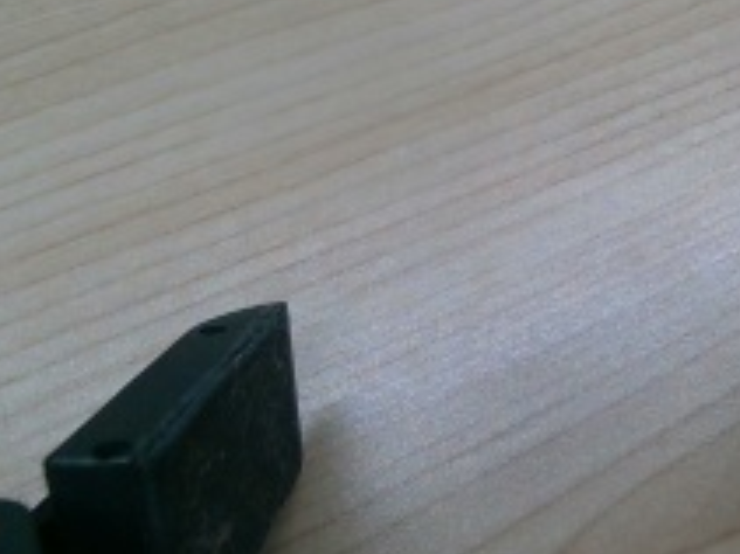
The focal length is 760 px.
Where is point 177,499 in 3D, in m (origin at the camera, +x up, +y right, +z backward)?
(-0.019, -0.016, -0.069)

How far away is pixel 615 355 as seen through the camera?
0.107 m

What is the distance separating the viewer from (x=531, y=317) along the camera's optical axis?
0.370 feet

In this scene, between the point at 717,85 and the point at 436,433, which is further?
the point at 717,85

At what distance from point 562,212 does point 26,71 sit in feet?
0.336

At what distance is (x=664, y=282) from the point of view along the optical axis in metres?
0.112

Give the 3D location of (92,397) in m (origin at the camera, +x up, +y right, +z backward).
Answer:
(-0.018, -0.039, -0.118)

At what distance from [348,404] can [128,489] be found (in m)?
0.048

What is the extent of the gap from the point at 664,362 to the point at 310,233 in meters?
0.059

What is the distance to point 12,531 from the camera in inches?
2.58

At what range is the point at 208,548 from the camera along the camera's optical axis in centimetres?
7.5

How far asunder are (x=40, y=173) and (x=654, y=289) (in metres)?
0.104

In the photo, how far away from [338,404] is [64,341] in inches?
1.70

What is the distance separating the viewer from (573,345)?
0.359ft

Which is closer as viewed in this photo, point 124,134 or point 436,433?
point 436,433

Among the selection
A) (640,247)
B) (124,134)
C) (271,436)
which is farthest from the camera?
(124,134)

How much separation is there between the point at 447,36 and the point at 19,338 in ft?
0.290

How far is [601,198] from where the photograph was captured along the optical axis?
4.78 inches

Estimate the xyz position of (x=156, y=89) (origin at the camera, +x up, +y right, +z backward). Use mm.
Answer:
(34, -37, -147)

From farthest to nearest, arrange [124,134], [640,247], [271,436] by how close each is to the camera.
[124,134], [640,247], [271,436]

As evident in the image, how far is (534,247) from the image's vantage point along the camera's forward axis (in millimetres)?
119

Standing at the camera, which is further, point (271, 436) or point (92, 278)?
point (92, 278)

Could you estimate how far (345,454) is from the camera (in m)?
0.107
